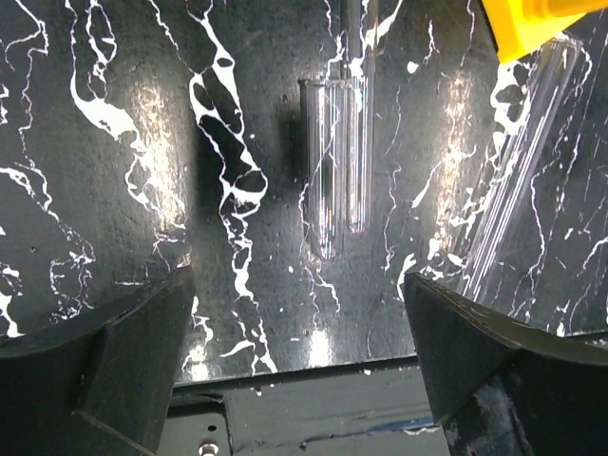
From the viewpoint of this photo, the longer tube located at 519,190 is 0.234 metres away.
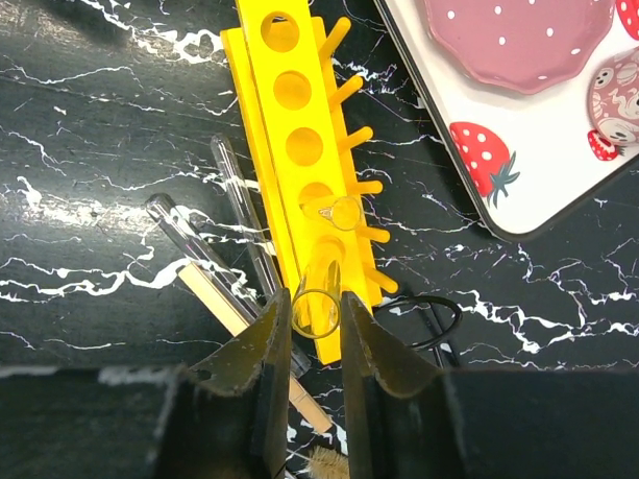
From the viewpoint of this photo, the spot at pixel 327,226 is 0.238 metres away.
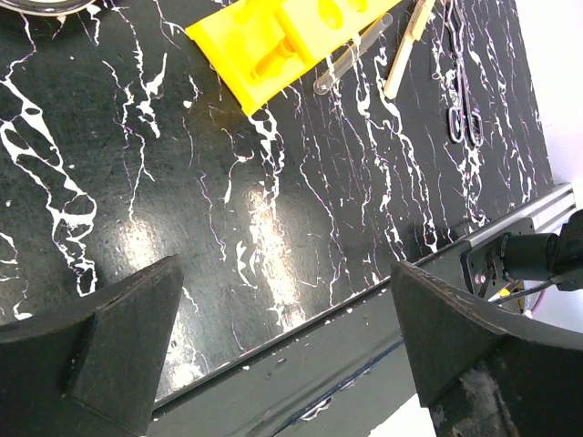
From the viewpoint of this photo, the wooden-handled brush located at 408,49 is 0.411 metres away.
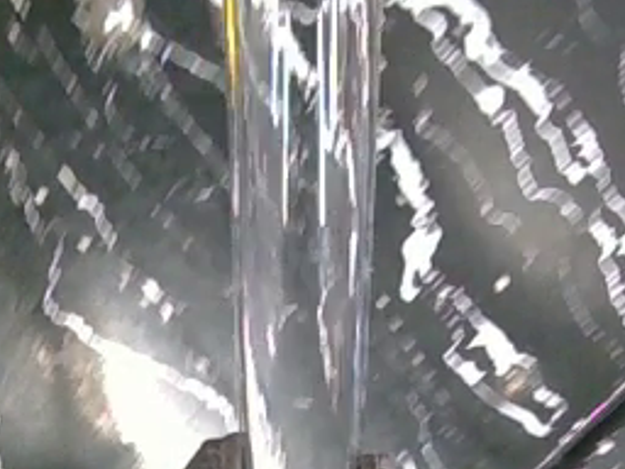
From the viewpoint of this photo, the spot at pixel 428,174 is 0.302 metres away.
